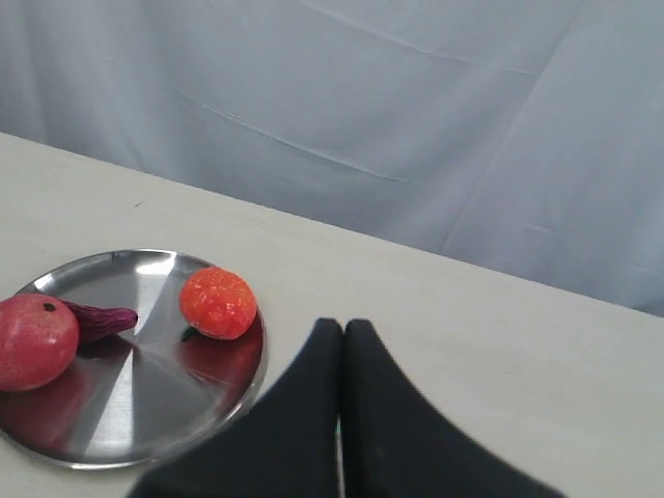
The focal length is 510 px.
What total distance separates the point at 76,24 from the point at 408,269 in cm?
84.6

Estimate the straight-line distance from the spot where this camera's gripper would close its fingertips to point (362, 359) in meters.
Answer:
0.026

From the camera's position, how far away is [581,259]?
1183mm

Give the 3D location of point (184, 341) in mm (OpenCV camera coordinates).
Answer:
(-156, 121, 545)

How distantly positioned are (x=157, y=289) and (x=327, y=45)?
25.36 inches

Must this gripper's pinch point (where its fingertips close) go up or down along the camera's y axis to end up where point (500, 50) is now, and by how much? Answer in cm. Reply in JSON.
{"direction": "up", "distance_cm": 36.4}

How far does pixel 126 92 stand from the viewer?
1151 millimetres

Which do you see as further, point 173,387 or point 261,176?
point 261,176

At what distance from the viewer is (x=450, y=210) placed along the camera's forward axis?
1.195 meters

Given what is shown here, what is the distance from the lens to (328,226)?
772mm

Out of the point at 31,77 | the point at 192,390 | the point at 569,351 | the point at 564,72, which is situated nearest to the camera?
the point at 192,390

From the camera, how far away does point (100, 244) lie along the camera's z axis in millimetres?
653

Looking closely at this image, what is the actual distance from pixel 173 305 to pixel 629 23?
0.867m

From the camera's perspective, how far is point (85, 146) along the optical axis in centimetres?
119.7

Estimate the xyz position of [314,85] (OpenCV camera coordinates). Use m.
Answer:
(-0.034, -0.302, 1.087)

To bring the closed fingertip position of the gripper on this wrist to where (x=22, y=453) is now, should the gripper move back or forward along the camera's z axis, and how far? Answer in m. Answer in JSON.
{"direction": "forward", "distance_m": 0.302}

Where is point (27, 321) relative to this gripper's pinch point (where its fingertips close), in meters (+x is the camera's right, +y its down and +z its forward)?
(-0.256, 0.044, 0.313)

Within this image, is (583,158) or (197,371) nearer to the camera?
(197,371)

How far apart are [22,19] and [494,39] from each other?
3.009 ft

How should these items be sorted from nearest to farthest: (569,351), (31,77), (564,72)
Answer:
(569,351), (564,72), (31,77)

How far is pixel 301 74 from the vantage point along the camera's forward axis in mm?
1076

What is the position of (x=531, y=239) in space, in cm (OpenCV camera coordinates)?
(46.4, 2.6, 118.8)

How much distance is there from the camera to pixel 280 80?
3.590 ft

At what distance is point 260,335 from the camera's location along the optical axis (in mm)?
557

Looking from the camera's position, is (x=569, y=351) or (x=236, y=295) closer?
(x=236, y=295)

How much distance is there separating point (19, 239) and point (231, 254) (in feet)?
0.840

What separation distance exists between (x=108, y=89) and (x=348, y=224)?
0.631m
